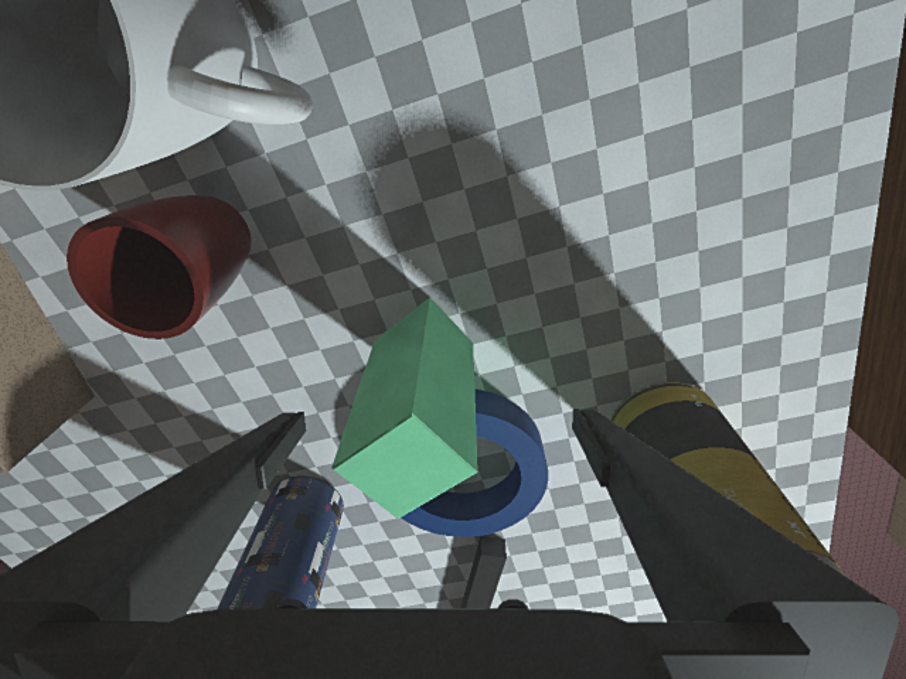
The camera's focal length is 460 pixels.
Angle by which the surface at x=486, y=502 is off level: 90 degrees
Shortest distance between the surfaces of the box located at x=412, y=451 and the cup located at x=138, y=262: 3.0 inches
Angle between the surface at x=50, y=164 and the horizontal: 89 degrees
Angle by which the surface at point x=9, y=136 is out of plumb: 1 degree
